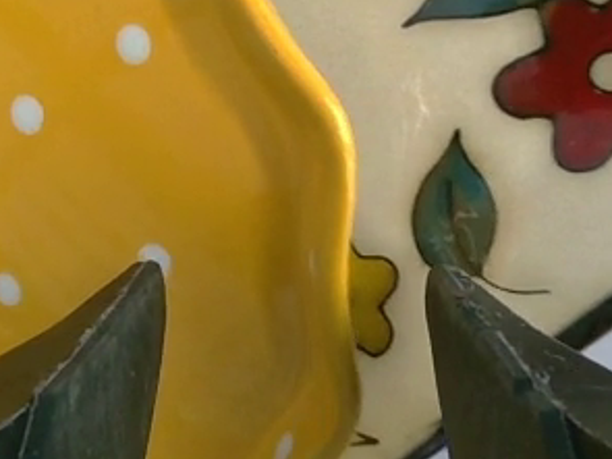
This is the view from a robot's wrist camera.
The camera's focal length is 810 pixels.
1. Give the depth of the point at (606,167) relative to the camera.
168 millimetres
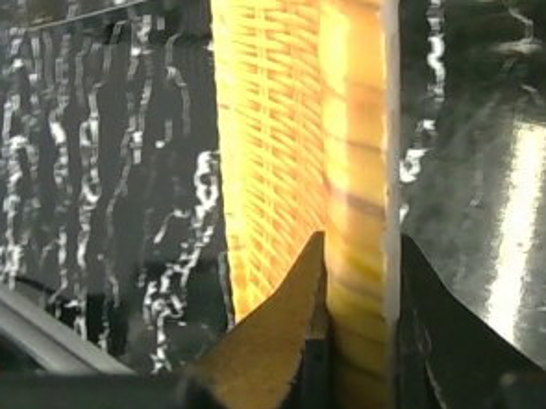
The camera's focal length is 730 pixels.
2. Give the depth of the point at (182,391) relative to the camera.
41 millimetres
